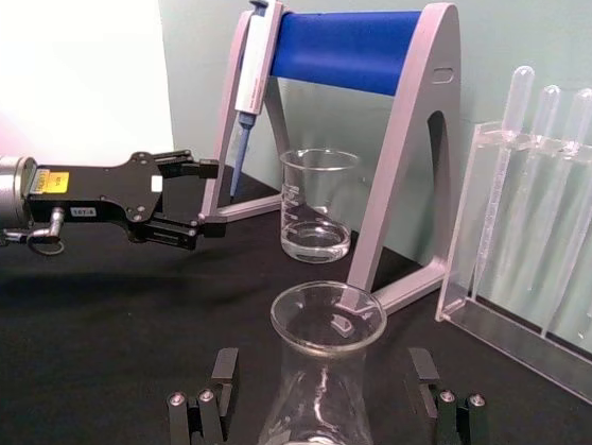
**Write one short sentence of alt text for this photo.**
Robot grippers among clear glassware and a pipette stand on a black tabletop.

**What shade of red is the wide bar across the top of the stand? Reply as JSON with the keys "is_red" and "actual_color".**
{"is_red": false, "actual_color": "blue"}

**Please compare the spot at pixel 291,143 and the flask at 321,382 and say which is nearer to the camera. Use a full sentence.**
Between the flask at 321,382 and the spot at pixel 291,143, the nearer to the camera turns out to be the flask at 321,382.

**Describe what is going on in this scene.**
A lab-style setup sits on a black surface, with glassware, a stand with a blue crossbar, and a clear rack holding plastic droppers or tubes. A black robotic gripper reaches in from the left, near a pipette hanging on the stand. Two more gripper fingers are visible at the bottom, on either side of a piece of clear glassware.

